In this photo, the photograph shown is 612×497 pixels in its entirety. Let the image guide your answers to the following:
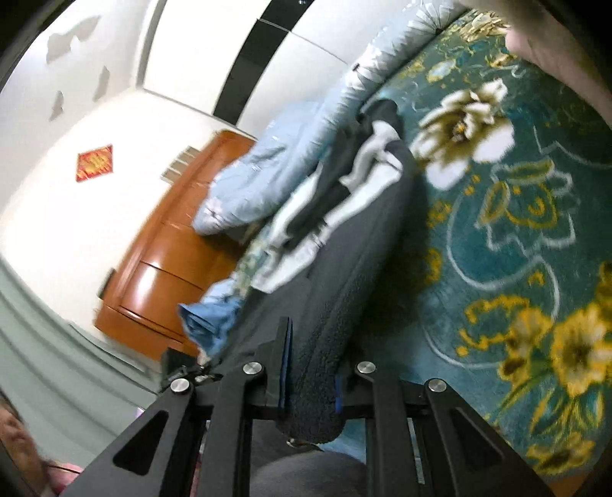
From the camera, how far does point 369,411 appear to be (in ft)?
0.208

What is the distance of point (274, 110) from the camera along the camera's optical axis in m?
1.693

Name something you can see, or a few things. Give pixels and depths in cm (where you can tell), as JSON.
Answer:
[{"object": "blue garment", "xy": [207, 321], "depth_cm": 67.5}, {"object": "pale blue quilt", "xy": [275, 176], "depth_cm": 87.3}, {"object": "wooden cabinet", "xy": [165, 275], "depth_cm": 102.8}, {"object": "hoodie", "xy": [356, 264]}, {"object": "teal floral blanket", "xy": [516, 229]}]

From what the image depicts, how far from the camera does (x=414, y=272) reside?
174 millimetres

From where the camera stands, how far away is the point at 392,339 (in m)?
0.167

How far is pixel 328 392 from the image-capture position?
0.076 meters

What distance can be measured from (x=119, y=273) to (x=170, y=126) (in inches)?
55.46

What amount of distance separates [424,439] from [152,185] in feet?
5.868

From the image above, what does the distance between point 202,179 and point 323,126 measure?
1.045 m

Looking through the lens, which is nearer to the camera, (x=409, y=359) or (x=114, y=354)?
(x=409, y=359)

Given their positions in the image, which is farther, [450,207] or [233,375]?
[450,207]

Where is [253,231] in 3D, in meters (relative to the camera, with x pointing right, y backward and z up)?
(-0.257, -1.146, 0.162)

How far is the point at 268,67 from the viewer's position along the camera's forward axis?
1356 mm

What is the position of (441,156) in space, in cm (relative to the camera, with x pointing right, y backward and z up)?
(13.6, -18.7, 10.7)

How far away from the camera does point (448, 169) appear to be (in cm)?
17.3

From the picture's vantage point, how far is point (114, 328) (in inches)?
32.74

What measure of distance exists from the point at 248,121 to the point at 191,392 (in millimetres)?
2270
